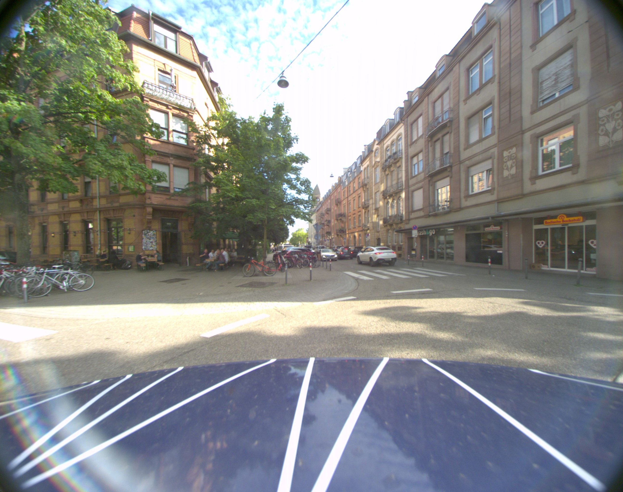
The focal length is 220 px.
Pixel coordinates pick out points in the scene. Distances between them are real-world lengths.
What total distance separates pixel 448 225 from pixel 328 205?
50894 mm

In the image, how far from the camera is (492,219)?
12.6 meters

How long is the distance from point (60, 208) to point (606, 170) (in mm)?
33168

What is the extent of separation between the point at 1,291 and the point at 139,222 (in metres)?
8.64

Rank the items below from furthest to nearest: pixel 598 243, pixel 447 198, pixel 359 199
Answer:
pixel 359 199 → pixel 447 198 → pixel 598 243

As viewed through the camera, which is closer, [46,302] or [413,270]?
[46,302]

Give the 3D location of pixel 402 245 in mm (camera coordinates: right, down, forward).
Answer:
(10156, -353, 24757)

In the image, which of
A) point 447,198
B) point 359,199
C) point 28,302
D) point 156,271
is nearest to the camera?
point 28,302

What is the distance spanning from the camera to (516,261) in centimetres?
1239

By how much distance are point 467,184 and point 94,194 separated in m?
27.3

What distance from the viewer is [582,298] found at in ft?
21.7

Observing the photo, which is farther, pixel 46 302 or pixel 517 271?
pixel 517 271

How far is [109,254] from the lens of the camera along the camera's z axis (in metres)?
16.1

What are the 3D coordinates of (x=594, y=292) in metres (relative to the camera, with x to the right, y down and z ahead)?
(9.57, 1.49, 7.42)

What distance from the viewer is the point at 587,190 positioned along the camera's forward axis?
9.53 metres

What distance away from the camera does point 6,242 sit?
65.7ft

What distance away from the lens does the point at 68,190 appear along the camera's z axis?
9241 millimetres

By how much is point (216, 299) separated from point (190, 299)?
0.85 meters

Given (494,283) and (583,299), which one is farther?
(494,283)

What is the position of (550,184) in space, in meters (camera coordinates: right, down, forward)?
(11.79, -3.18, 10.85)

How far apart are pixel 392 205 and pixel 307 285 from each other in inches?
846

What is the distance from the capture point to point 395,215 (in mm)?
25760

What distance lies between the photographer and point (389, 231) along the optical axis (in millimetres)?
28191
